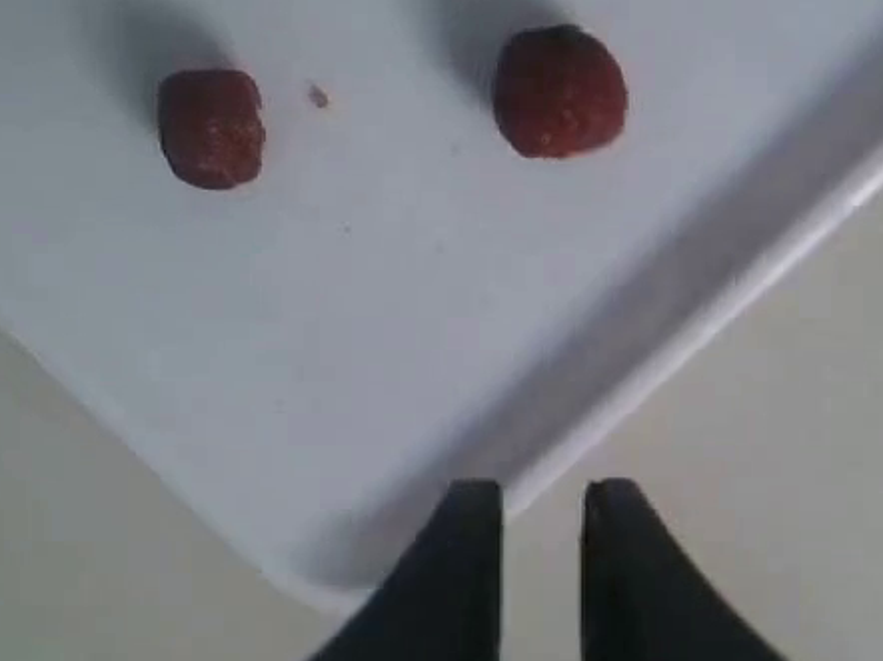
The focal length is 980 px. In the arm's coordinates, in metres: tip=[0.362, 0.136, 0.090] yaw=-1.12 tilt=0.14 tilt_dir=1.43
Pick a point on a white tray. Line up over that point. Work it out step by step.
White tray: pixel (420, 308)
Going straight down, the gripper lands at: (586, 293)
Gap right in the picture ~ -0.038 m
Gap up in the picture ~ -0.006 m
Picture right, in the arm's axes = (cos(yaw), sin(yaw)) = (cos(-1.12), sin(-1.12)) = (0.436, -0.900)
Picture up, in the arm's axes = (-sin(yaw), cos(yaw)) = (0.900, 0.436)
Move = gap right * picture right + gap up * picture up = -0.038 * (0.436, -0.900) + (-0.006) * (0.900, 0.436) = (-0.022, 0.032) m
New position = tip + move = (0.362, 0.136) + (-0.022, 0.032) = (0.340, 0.168) m
Distance to move = sqrt((-0.022)**2 + 0.032**2) = 0.039 m
Lined up already (within 0.02 m)? 0.039 >= 0.02, so no
